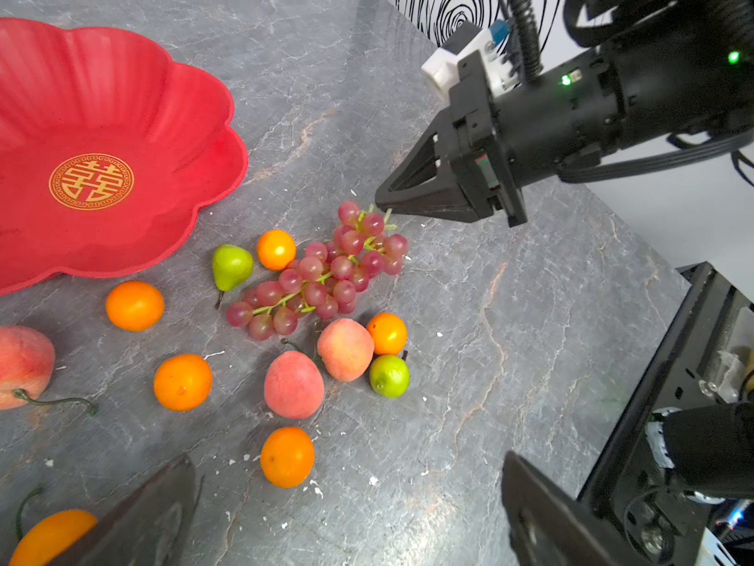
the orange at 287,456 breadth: 3 centimetres.
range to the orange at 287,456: 19 centimetres.
